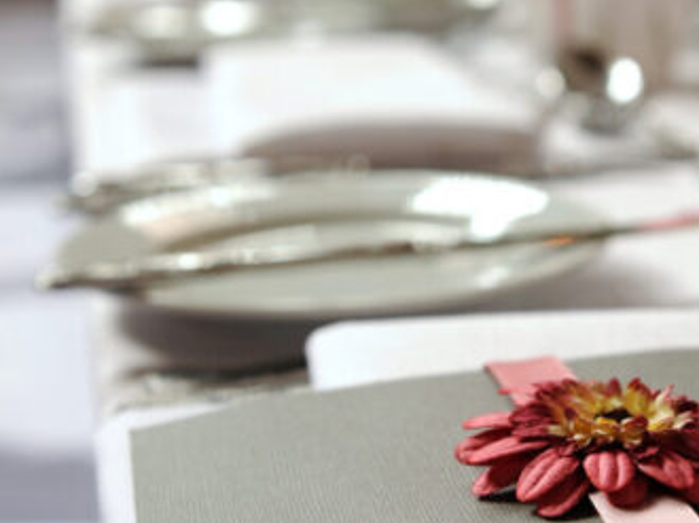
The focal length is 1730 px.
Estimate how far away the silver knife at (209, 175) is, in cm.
82.8
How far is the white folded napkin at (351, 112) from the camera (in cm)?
94.0
